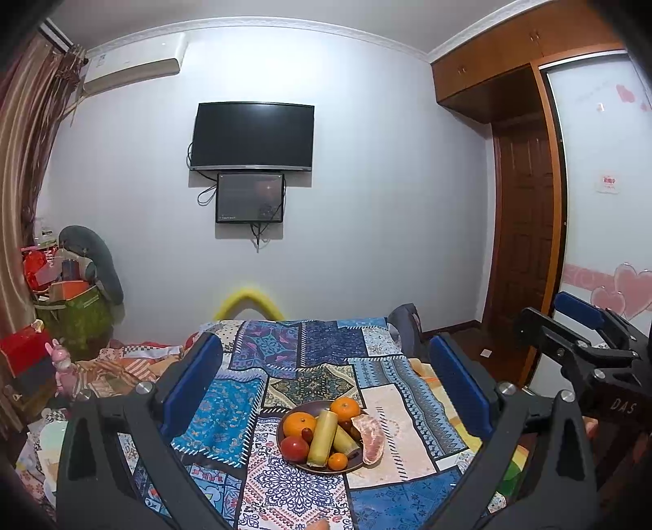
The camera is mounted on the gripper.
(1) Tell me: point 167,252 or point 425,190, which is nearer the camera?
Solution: That would be point 167,252.
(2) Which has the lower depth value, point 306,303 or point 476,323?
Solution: Point 306,303 is closest.
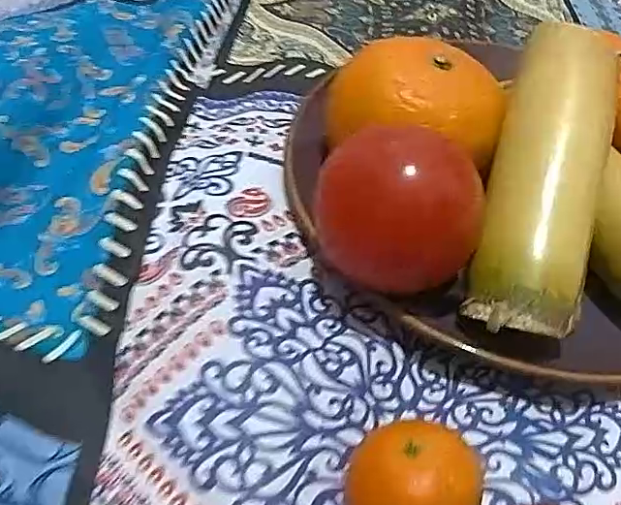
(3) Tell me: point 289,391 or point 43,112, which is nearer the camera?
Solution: That would be point 289,391.
